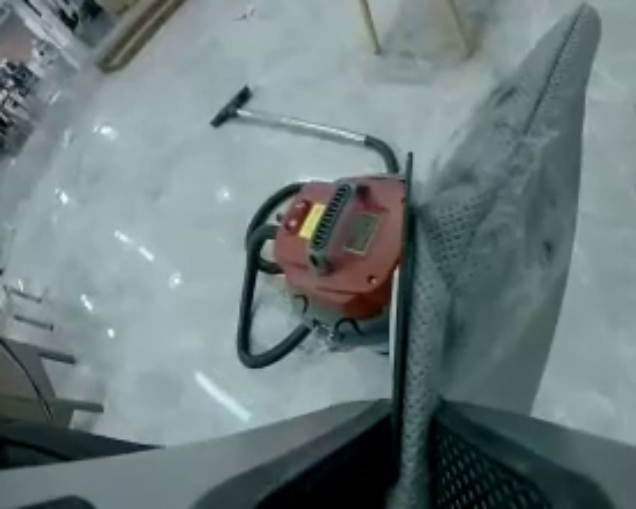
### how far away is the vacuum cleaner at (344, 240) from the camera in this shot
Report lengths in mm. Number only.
499

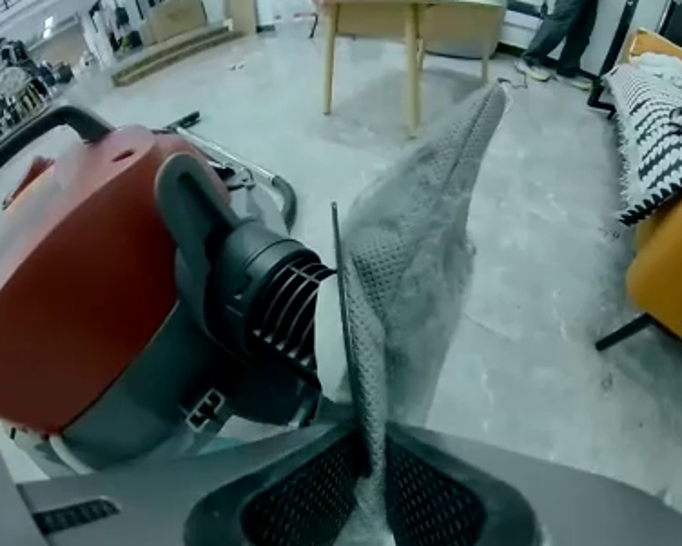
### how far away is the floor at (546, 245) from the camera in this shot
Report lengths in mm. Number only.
594

